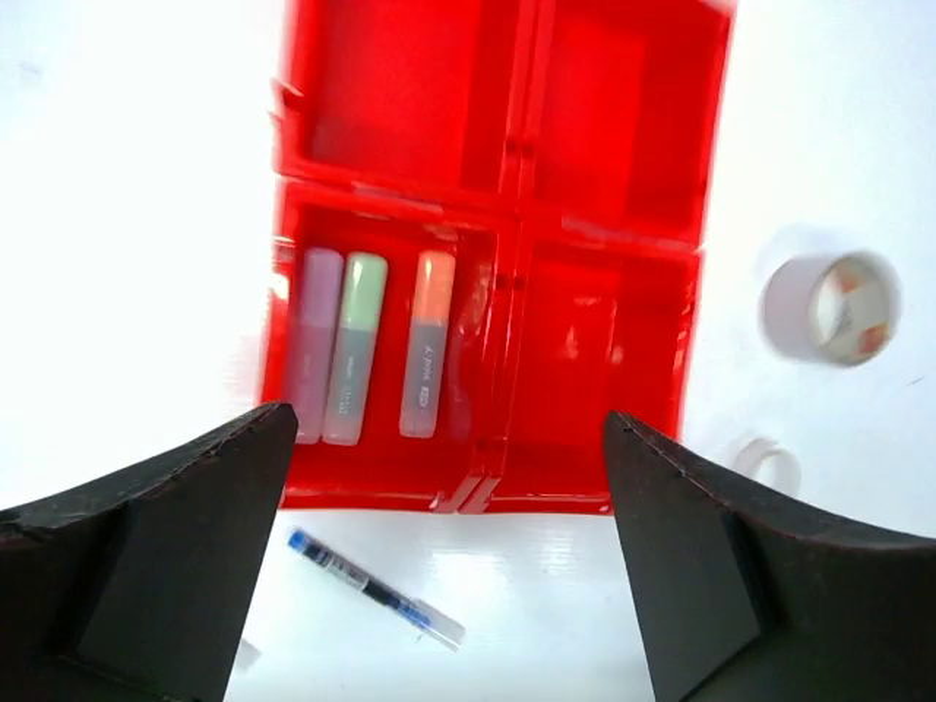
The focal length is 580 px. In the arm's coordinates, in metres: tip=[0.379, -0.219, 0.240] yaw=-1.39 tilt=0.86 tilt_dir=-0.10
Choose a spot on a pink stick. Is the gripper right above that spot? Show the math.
Pink stick: pixel (315, 344)
Where the gripper would land: (351, 362)
Offset right in the image ≈ -0.021 m
Offset up in the image ≈ 0.011 m
Image right, in the arm's axes = (cos(yaw), sin(yaw)) = (cos(-1.39), sin(-1.39)) = (0.180, -0.984)
Image up, in the arm's axes = (-sin(yaw), cos(yaw)) = (0.984, 0.180)
Move = offset right · image right + offset up · image up = -0.021 · (0.180, -0.984) + 0.011 · (0.984, 0.180) = (0.007, 0.023) m
Target = tip + move = (0.379, -0.219) + (0.007, 0.023) = (0.386, -0.196) m
Distance to move = √(0.007² + 0.023²) = 0.024 m
Lined up (within 0.02 m)? 0.024 ≥ 0.02, so no
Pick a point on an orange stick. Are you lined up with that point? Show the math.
Orange stick: pixel (426, 344)
Where the gripper would land: (351, 362)
Offset right in the image ≈ 0.046 m
Offset up in the image ≈ 0.011 m
Image right, in the arm's axes = (cos(yaw), sin(yaw)) = (cos(-1.39), sin(-1.39)) = (0.180, -0.984)
Image up, in the arm's axes = (-sin(yaw), cos(yaw)) = (0.984, 0.180)
Move = offset right · image right + offset up · image up = 0.046 · (0.180, -0.984) + 0.011 · (0.984, 0.180) = (0.019, -0.043) m
Target = tip + move = (0.379, -0.219) + (0.019, -0.043) = (0.398, -0.262) m
Distance to move = √(0.019² + (-0.043)²) = 0.047 m
Lined up (within 0.02 m)? 0.047 ≥ 0.02, so no
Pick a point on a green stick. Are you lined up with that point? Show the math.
Green stick: pixel (356, 344)
Where the gripper would land: (351, 362)
Offset right in the image ≈ 0.003 m
Offset up in the image ≈ 0.011 m
Image right, in the arm's axes = (cos(yaw), sin(yaw)) = (cos(-1.39), sin(-1.39)) = (0.180, -0.984)
Image up, in the arm's axes = (-sin(yaw), cos(yaw)) = (0.984, 0.180)
Move = offset right · image right + offset up · image up = 0.003 · (0.180, -0.984) + 0.011 · (0.984, 0.180) = (0.011, -0.001) m
Target = tip + move = (0.379, -0.219) + (0.011, -0.001) = (0.390, -0.220) m
Distance to move = √(0.011² + (-0.001)²) = 0.011 m
Lined up (within 0.02 m)? 0.011 < 0.02, so yes
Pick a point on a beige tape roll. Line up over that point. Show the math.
Beige tape roll: pixel (831, 309)
Where the gripper would land: (351, 362)
Offset right in the image ≈ 0.385 m
Offset up in the image ≈ 0.038 m
Image right, in the arm's axes = (cos(yaw), sin(yaw)) = (cos(-1.39), sin(-1.39)) = (0.180, -0.984)
Image up, in the arm's axes = (-sin(yaw), cos(yaw)) = (0.984, 0.180)
Move = offset right · image right + offset up · image up = 0.385 · (0.180, -0.984) + 0.038 · (0.984, 0.180) = (0.107, -0.372) m
Target = tip + move = (0.379, -0.219) + (0.107, -0.372) = (0.486, -0.591) m
Distance to move = √(0.107² + (-0.372)²) = 0.387 m
Lined up already (within 0.02 m)? 0.387 ≥ 0.02, so no
